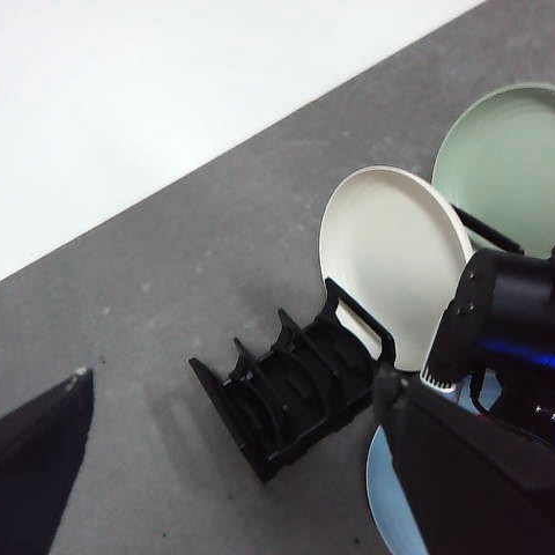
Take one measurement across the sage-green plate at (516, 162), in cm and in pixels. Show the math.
True size ≈ 15.0 cm
Edge pixels: (514, 86), (514, 238)
Size in the image = 238 - 86 = 152 px
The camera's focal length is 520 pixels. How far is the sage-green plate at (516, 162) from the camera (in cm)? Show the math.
Distance from the camera = focal length × true size / size in the image = 520 × 15.0 / 152 = 51.3 cm
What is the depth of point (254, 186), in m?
0.83
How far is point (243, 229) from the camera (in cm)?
77.0
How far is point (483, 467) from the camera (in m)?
0.09
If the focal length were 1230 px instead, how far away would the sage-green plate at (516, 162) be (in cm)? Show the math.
Distance from the camera = focal length × true size / size in the image = 1230 × 15.0 / 152 = 121.4 cm
